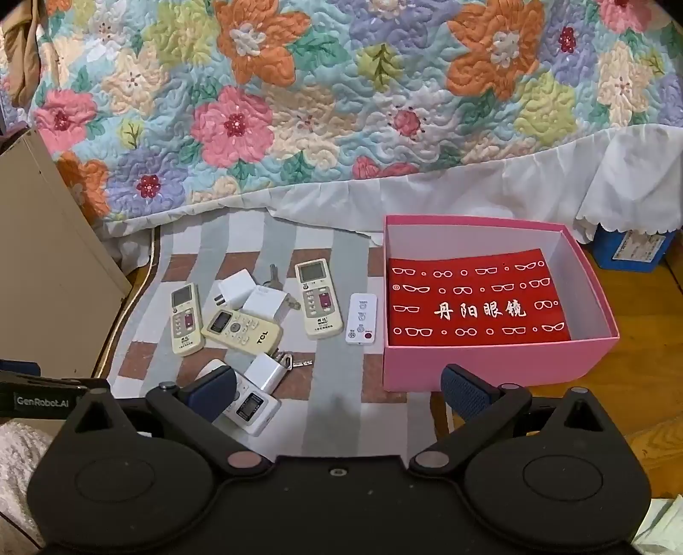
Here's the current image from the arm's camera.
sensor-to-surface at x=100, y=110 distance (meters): 0.382
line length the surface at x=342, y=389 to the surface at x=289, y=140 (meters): 0.395
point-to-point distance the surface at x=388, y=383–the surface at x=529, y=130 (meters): 0.412
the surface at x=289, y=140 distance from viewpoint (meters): 0.480
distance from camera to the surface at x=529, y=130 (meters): 0.361
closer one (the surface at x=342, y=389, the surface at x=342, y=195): surface at x=342, y=389
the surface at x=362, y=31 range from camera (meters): 0.292
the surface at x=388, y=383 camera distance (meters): 0.350
